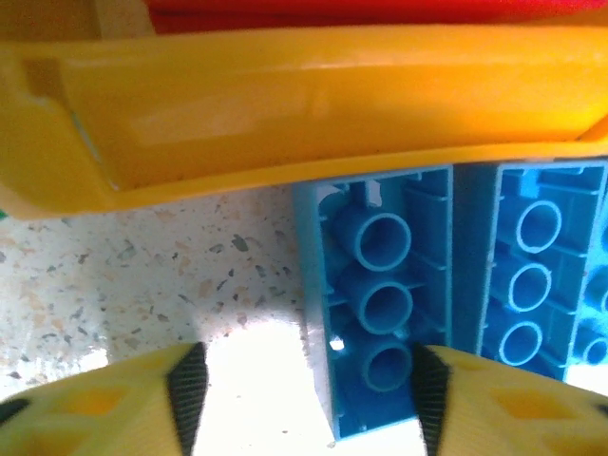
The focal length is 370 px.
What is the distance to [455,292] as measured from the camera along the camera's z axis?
93mm

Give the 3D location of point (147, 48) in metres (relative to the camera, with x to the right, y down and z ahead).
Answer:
(-0.018, -0.020, 0.042)

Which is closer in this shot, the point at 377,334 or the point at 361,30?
the point at 361,30

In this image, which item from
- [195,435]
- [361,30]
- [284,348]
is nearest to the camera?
[361,30]

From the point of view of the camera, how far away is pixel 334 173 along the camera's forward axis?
2.40 inches

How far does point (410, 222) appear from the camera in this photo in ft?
0.291

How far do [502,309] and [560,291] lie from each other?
0.017 metres

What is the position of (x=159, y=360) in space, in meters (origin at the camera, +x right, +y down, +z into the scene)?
(-0.031, 0.028, 0.078)

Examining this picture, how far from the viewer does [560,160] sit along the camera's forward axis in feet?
0.282

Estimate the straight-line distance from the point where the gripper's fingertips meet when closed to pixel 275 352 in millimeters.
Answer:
15

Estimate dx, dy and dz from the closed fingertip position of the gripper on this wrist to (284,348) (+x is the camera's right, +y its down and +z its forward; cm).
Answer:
(-0.7, 0.0, 1.3)

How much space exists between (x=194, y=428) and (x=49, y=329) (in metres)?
0.043

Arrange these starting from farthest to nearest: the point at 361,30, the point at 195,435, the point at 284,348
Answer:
the point at 284,348, the point at 195,435, the point at 361,30

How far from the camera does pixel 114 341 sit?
9.4 centimetres

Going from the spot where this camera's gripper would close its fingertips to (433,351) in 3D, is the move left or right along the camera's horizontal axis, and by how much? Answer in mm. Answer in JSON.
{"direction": "right", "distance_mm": 27}

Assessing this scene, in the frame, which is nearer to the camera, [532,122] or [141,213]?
[532,122]

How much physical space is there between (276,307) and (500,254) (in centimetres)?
6.0

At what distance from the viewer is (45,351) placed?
0.090 m

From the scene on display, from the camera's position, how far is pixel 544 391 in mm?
65

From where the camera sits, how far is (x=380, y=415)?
8.9 cm

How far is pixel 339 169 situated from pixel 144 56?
1.27 inches

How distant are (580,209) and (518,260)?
0.020 metres

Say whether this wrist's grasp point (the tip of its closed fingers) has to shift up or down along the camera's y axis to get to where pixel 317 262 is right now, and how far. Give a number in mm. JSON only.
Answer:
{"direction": "up", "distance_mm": 27}

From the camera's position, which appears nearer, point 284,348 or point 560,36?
point 560,36

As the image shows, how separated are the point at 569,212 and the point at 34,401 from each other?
123 mm

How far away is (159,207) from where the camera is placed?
0.089 m

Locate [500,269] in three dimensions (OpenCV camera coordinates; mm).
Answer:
(49, 10, 92)
